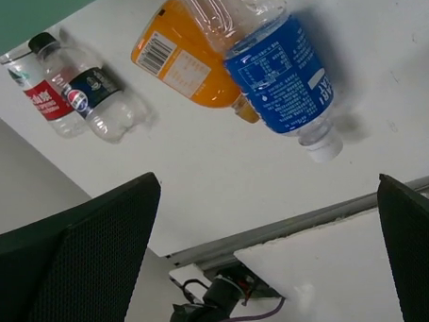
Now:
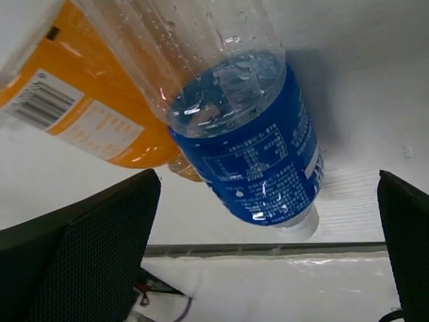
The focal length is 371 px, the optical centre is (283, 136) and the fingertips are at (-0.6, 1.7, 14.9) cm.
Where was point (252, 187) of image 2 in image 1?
[270, 90]
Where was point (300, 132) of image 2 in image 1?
[301, 54]
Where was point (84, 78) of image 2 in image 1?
[177, 36]
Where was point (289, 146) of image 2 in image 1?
[292, 61]
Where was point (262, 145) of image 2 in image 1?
[271, 56]
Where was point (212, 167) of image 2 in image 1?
[244, 77]
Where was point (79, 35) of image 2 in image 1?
[176, 13]
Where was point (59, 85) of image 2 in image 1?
[164, 40]
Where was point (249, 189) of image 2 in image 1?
[269, 92]
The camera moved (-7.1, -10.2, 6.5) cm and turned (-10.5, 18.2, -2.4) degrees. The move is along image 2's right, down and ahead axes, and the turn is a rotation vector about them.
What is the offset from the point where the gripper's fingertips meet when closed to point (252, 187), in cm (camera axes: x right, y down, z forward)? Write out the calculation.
Same point in image 1: (270, 90)
Lens distortion: small
With the camera's turn undone = (270, 90) rotated by (10.5, -18.2, 2.4) degrees = (147, 9)
Disparity in y = 9 − 187 = -178 px
Pixels from centre = 9 − 136 = -127 px
Depth = (focal length × move down − pixels from centre × move ahead) / disparity = (371 × (-10.2) − (-127) × 6.5) / (-178) = (-3784.2 − (-825.5)) / (-178) = -2958.7 / (-178) = 16.6 cm
Right of the camera = (x − centre x) × depth / focal length = (252 − 283) × 16.6 / 371 = -1.4 cm
Down from the camera = (y − centre y) × depth / focal length = (187 − 136) × 16.6 / 371 = 2.3 cm
Offset = (right, down, depth) − fingertips = (-1.4, 2.3, 16.6) − (-0.6, 1.7, 14.9) = (-0.8, 0.6, 1.7) cm
Between the fingers? maybe
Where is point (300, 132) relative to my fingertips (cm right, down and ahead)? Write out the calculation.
Same point in image 1: (301, 54)
Lens distortion: small
With the camera's turn undone = (301, 54) rotated by (10.5, -18.2, 2.4) degrees = (183, -28)
Disparity in y = -28 − 132 = -160 px
Pixels from centre = -28 − 136 = -164 px
Depth = (focal length × move down − pixels from centre × move ahead) / disparity = (371 × (-10.2) − (-164) × 6.5) / (-160) = (-3784.2 − (-1066)) / (-160) = -2718.2 / (-160) = 17.0 cm
Right of the camera = (x − centre x) × depth / focal length = (300 − 283) × 17.0 / 371 = 0.8 cm
Down from the camera = (y − centre y) × depth / focal length = (132 − 136) × 17.0 / 371 = -0.2 cm
Offset = (right, down, depth) − fingertips = (0.8, -0.2, 17.0) − (-0.6, 1.7, 14.9) = (1.4, -1.9, 2.1) cm
Between the fingers? no
